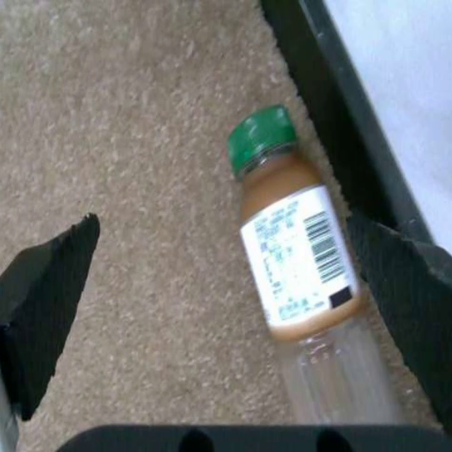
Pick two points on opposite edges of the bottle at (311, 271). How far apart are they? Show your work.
True size ~ 5.0 cm
Opposite edges: (257, 289), (350, 259)
Size in the image = sqrt((350 - 257)**2 + (289 - 259)**2) = 98 px
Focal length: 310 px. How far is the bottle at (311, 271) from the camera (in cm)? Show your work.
Distance from the camera = focal length * true size / size in the image = 310 * 5.0 / 98 = 15.8 cm
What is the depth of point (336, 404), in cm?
15.7
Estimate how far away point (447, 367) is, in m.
0.079
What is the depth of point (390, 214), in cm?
15.8
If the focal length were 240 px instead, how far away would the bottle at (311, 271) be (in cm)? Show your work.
Distance from the camera = focal length * true size / size in the image = 240 * 5.0 / 98 = 12.2 cm
